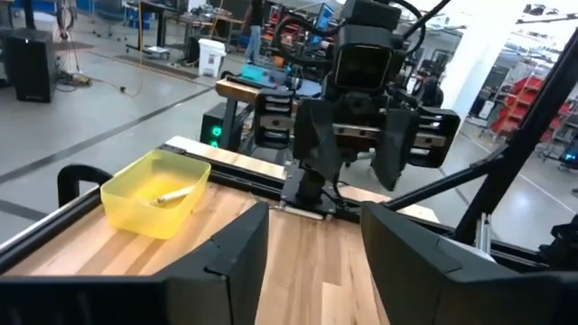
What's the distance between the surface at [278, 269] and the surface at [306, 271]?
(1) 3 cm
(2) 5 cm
2
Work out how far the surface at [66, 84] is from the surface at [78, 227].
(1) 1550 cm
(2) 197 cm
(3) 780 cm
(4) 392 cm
4
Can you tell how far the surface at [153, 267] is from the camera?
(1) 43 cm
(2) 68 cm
1
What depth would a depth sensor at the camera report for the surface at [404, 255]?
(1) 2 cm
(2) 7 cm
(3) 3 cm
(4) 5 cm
2
